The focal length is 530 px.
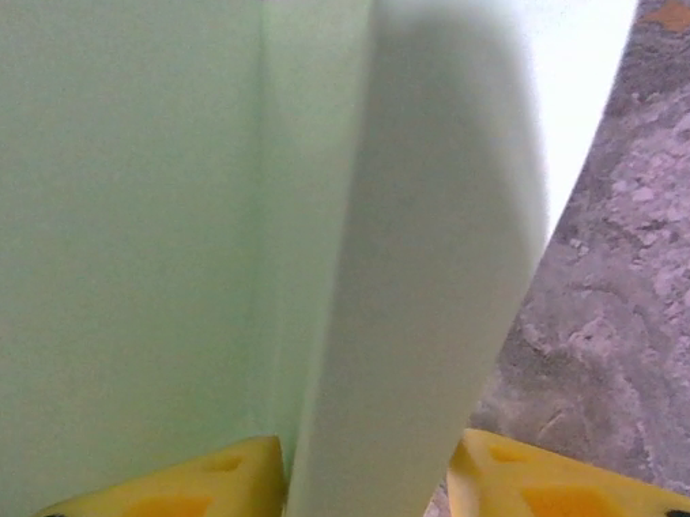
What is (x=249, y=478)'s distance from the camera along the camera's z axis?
0.07m

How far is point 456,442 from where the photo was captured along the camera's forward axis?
75 mm

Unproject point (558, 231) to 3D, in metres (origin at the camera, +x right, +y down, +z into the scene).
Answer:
(0.036, -0.004, 0.088)

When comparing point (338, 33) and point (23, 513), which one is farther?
point (23, 513)

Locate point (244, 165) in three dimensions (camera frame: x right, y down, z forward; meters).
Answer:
(-0.019, -0.018, 0.104)

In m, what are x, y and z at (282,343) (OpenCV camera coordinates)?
(-0.012, 0.016, 0.101)

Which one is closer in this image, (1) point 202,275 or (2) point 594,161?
(2) point 594,161

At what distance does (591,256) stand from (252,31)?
73mm

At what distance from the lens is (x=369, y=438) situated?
0.07 m

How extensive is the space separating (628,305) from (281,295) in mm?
61

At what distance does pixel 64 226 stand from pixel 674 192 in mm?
109

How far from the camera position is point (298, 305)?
0.323 ft

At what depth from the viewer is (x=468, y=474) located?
7.7 centimetres

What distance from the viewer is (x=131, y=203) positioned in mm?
105

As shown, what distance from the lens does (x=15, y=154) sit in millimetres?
101

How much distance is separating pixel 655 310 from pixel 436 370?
45mm

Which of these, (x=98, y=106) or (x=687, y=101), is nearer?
(x=687, y=101)

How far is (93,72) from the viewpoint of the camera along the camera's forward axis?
0.10 m

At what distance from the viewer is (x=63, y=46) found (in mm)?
100

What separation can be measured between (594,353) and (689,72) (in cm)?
4.7
